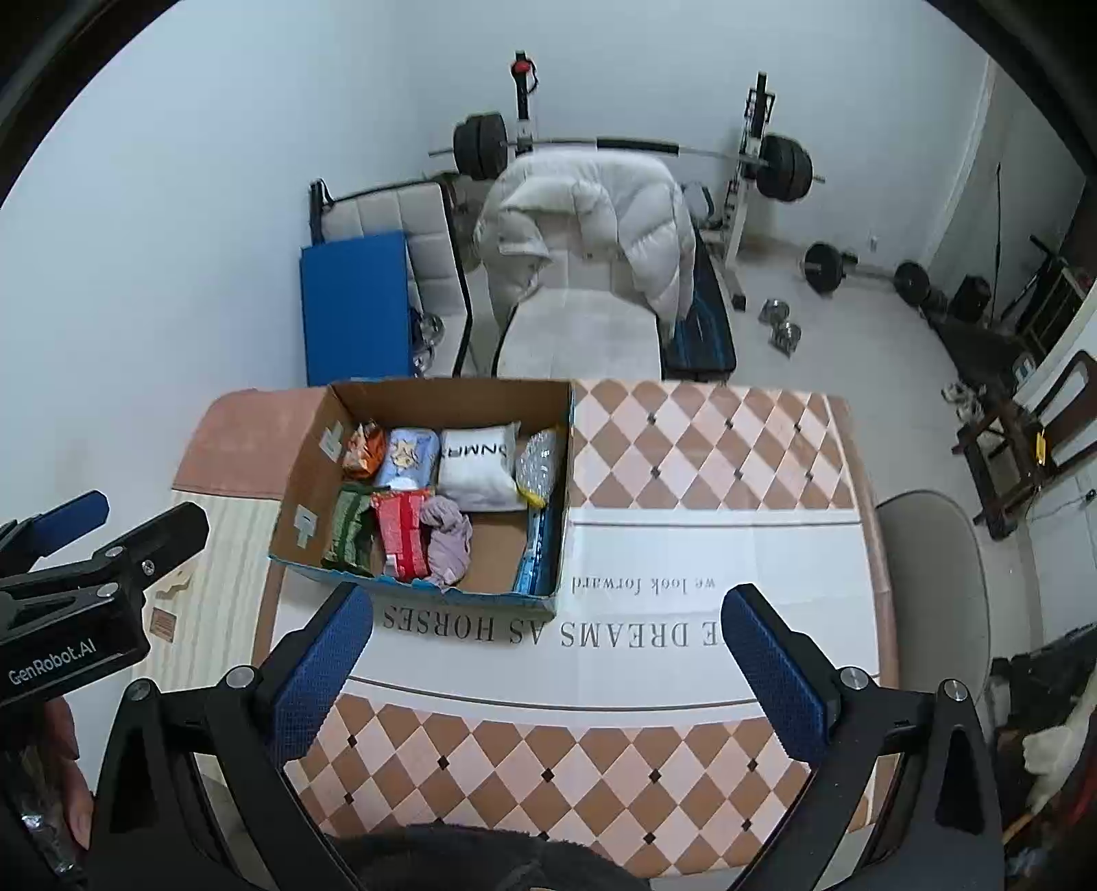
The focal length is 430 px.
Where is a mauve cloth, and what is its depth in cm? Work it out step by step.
Position in the image: (450, 539)
Endpoints: (428, 542), (470, 540)
Span in the image = sqrt((470 - 428)^2 + (542 - 540)^2) = 42 px
Actual span: about 4.8 cm
Distance from the camera = focal length * actual span / span in the image = 430 * 4.8 / 42 = 49.1 cm
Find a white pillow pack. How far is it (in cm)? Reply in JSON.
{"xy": [477, 463], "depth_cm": 49.4}
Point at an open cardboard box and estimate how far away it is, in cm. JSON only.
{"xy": [302, 480], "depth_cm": 47.4}
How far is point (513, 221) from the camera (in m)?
0.972
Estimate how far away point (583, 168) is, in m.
0.880
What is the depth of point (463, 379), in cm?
49.7
